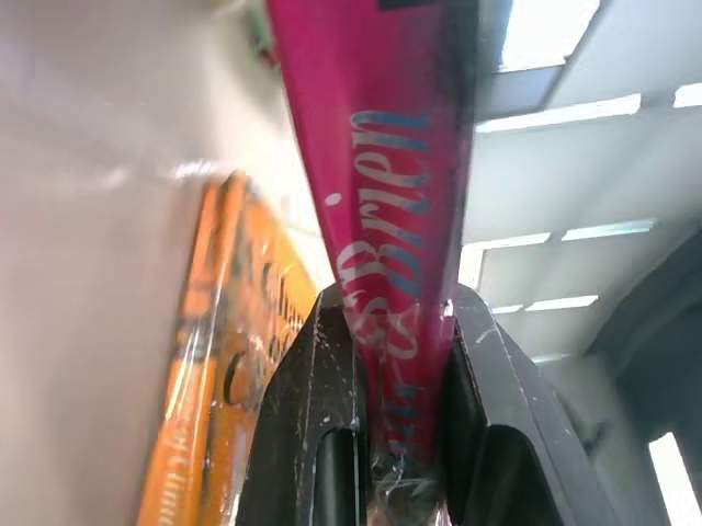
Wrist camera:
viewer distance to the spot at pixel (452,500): 0.07 meters.
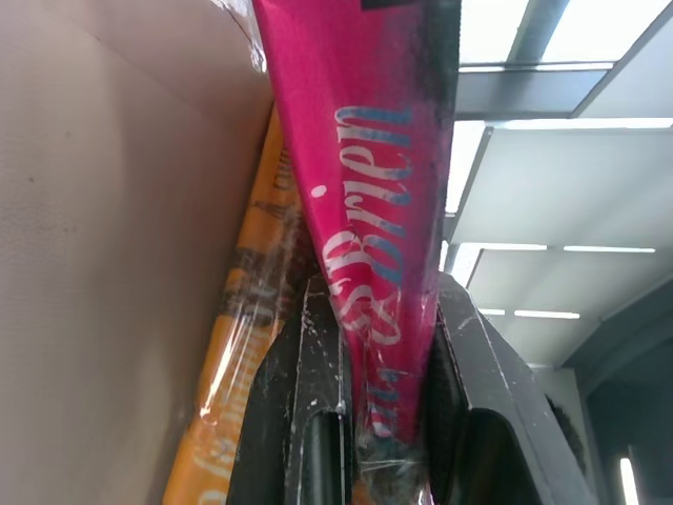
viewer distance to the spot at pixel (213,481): 0.09 meters.
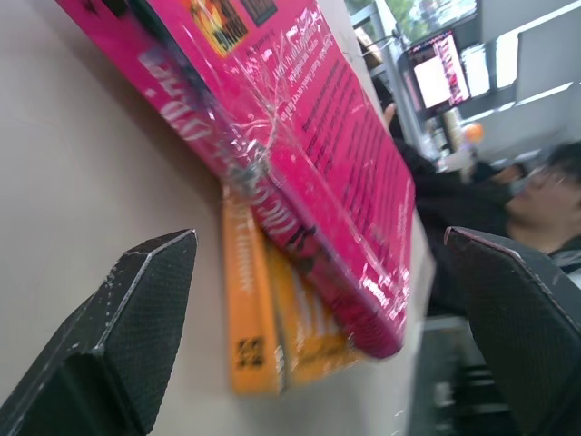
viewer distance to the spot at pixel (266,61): 0.16 meters.
